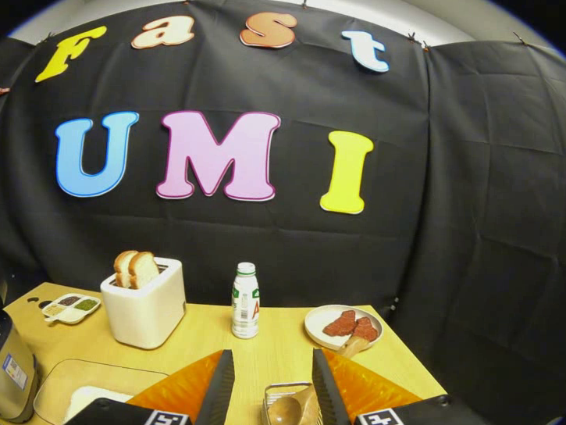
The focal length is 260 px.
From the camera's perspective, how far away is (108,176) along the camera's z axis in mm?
640

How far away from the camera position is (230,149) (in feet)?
2.39

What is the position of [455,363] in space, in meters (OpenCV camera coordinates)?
(0.631, 0.576, 0.571)

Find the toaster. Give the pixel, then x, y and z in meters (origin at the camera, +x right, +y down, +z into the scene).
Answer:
(145, 307), at (-0.265, 0.200, 0.396)

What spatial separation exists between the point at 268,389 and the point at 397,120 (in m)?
1.01

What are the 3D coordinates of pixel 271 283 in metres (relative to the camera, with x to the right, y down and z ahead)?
(-0.038, 0.262, 0.791)

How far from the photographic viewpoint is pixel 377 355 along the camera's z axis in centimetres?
44.0

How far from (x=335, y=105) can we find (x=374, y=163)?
0.873ft

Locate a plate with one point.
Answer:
(318, 322)

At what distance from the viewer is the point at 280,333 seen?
54.2 centimetres

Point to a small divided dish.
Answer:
(71,308)

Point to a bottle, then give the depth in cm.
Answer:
(245,312), 50.1 cm

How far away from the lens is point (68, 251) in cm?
61.3

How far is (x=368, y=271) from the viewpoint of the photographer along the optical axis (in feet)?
2.84

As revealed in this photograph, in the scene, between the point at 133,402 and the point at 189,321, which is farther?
the point at 189,321

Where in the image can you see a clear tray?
(83, 378)

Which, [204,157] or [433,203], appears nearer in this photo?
[204,157]

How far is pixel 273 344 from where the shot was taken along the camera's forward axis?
1.616 feet

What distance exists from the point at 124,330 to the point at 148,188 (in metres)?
0.47

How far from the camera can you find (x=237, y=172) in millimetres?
739

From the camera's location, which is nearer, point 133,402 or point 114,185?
point 133,402

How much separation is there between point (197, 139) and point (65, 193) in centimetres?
49.5
